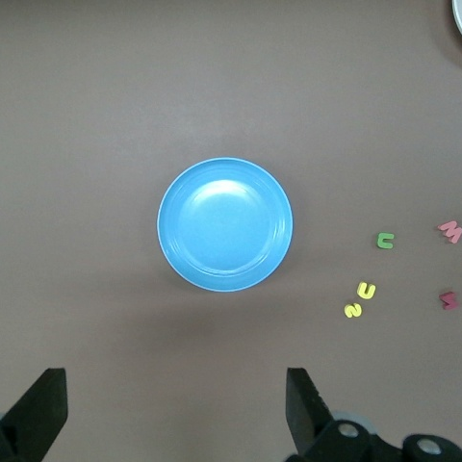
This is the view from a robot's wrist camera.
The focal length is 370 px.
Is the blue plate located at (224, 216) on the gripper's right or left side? right
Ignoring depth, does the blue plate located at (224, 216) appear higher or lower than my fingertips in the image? higher
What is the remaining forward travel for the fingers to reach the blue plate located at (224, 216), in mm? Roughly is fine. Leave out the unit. 404
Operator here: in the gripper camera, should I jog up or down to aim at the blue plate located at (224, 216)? up
